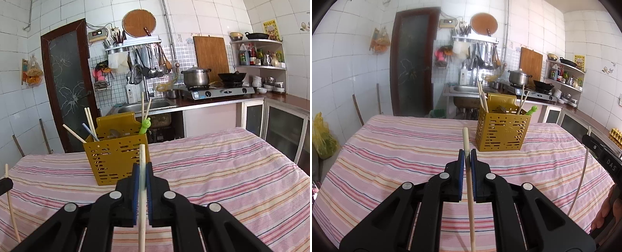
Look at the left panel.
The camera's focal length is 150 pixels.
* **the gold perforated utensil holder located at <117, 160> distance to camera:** 1.1 feet
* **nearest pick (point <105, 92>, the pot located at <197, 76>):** the pot located at <197, 76>
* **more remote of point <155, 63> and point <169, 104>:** point <155, 63>
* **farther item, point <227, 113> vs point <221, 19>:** point <221, 19>
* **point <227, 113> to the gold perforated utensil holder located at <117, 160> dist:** 3.9 feet
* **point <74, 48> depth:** 4.4 feet
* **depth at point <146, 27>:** 4.5 feet
